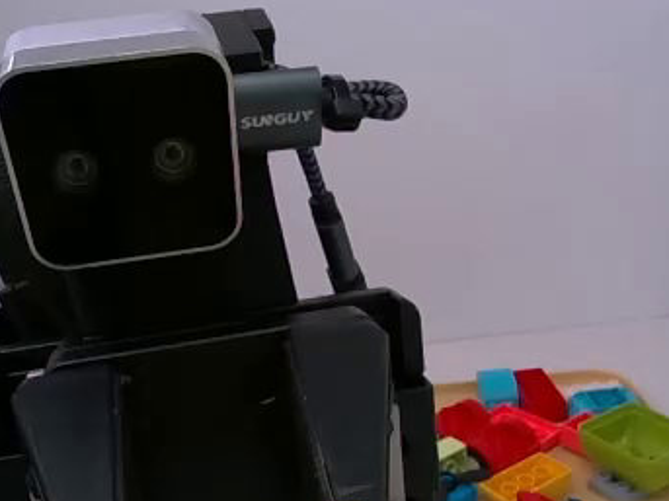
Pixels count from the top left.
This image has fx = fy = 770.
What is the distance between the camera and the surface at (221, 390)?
I'd say 15.9 centimeters.
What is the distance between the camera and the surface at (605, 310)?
I'd say 88.1 centimeters.
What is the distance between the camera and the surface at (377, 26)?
I'd say 77.1 centimeters.
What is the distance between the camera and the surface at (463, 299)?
I'd say 86.7 centimeters.
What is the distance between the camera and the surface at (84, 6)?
I'd say 74.6 centimeters.
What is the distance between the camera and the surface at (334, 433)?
I'd say 13.2 centimeters.
